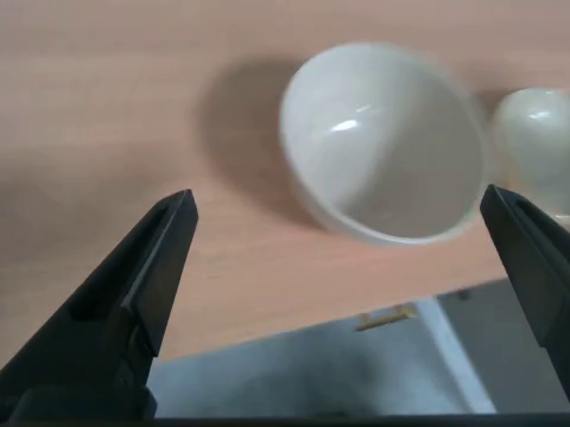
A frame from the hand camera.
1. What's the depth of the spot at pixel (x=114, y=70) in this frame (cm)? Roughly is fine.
31
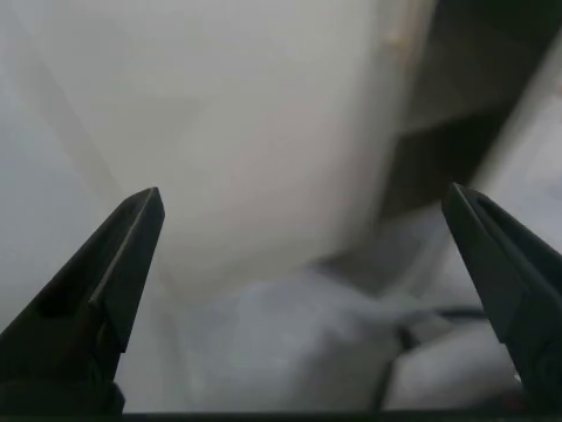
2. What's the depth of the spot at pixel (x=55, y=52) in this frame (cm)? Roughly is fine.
32
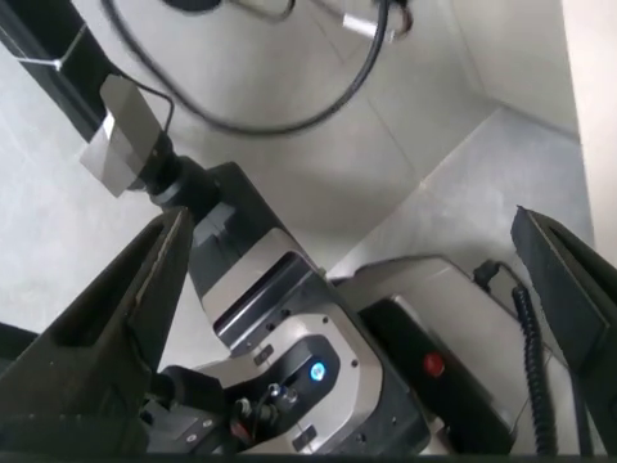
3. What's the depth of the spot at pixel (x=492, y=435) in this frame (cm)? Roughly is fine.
55
